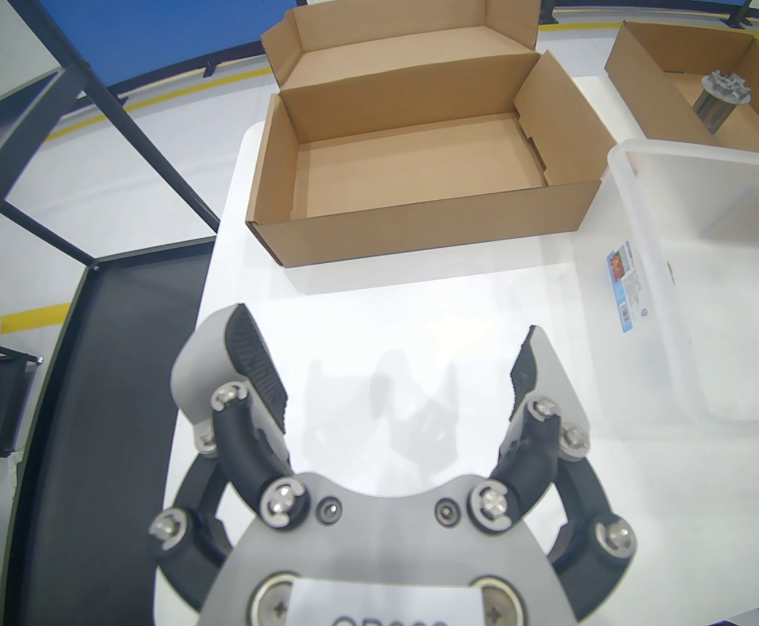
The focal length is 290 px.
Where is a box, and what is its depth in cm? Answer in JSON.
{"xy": [417, 124], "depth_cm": 35.9}
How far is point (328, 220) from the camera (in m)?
0.232
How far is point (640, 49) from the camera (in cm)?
29.0
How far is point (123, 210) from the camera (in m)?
1.039
